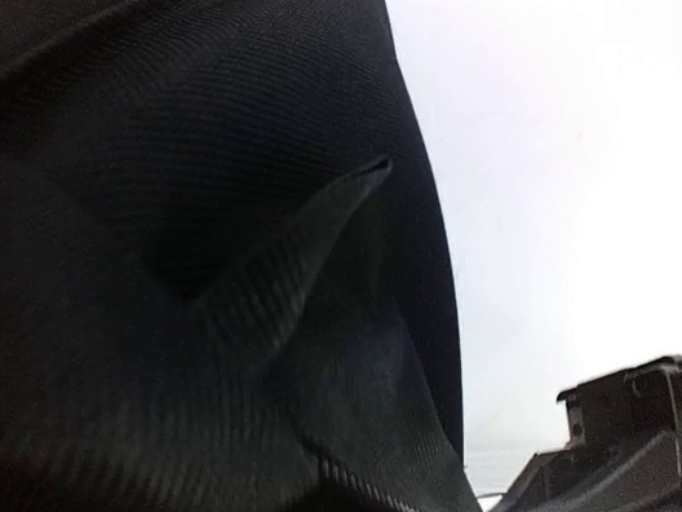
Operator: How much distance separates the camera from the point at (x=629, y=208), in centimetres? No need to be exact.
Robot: Maybe 52 centimetres.
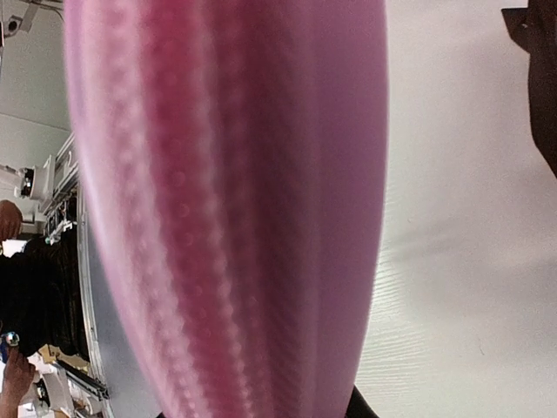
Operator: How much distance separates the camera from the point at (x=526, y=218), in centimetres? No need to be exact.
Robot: Maybe 18 centimetres.
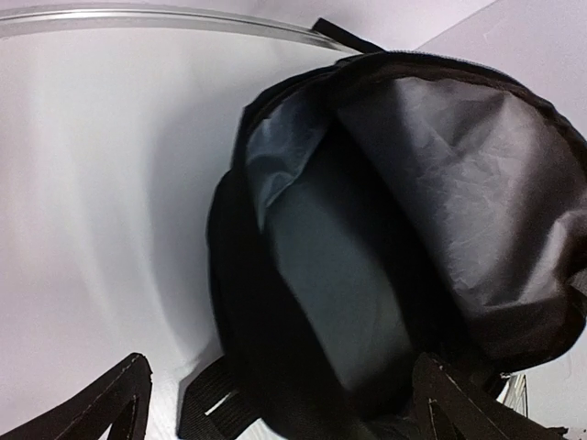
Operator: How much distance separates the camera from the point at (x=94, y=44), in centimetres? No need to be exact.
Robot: Maybe 19 centimetres.
